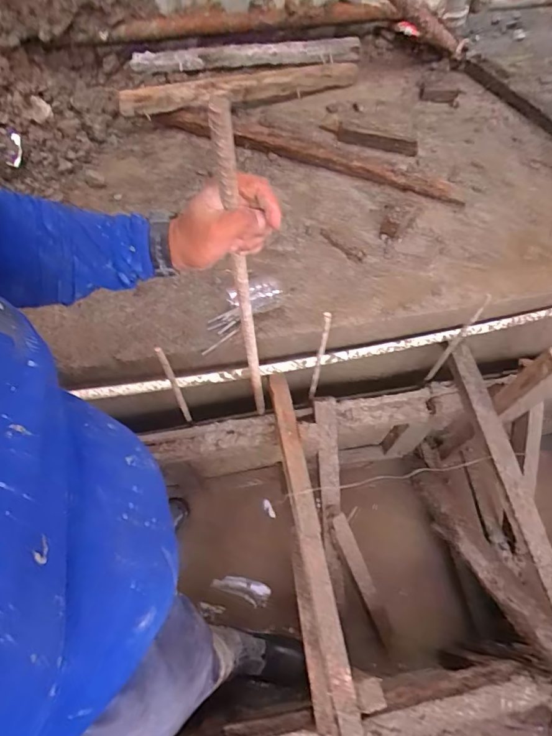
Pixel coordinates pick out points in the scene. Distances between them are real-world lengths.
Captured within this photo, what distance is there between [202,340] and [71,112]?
66.8 cm

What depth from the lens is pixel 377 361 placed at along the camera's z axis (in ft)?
3.771

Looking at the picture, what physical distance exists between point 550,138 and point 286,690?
164.6 cm

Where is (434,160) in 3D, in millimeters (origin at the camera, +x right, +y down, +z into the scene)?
(421, -553, 1210)

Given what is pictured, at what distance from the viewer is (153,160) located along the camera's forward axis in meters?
1.132

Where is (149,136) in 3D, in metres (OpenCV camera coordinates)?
(-0.318, -0.582, 1.142)

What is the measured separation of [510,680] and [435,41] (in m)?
1.521

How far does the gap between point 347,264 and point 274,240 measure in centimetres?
18.4

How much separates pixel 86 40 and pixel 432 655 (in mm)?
1775

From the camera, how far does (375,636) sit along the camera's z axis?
1260 mm

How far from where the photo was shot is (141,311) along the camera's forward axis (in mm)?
994

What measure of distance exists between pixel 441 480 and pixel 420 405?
1.323 feet

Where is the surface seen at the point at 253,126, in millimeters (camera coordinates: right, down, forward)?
(-56, -592, 1116)

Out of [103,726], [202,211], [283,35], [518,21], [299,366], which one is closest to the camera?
[202,211]

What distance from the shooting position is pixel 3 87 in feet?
3.406

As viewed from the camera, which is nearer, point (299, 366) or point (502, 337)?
point (299, 366)

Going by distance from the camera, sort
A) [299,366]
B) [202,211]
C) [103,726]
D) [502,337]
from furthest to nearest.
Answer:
[502,337], [299,366], [103,726], [202,211]

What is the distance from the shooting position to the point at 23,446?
0.244 meters

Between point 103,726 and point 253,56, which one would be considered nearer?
point 103,726

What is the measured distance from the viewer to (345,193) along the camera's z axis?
3.775 ft

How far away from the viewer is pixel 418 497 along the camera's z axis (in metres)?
1.337

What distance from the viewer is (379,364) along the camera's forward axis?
1.179 m

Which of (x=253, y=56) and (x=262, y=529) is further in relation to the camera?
(x=262, y=529)
